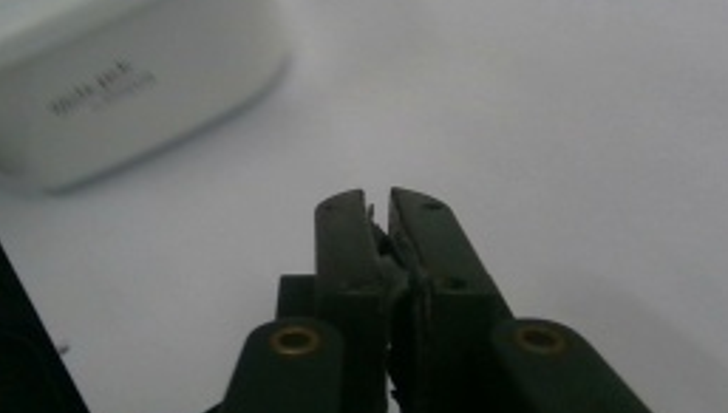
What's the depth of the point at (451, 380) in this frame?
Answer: 77 mm.
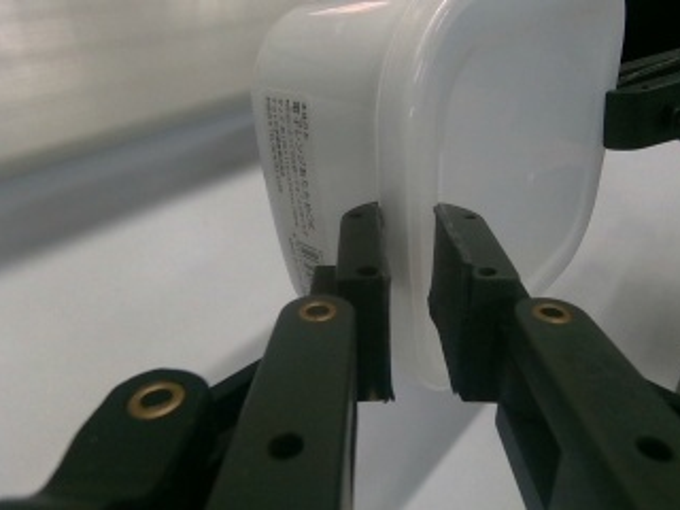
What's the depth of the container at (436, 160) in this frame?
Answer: 119 mm.
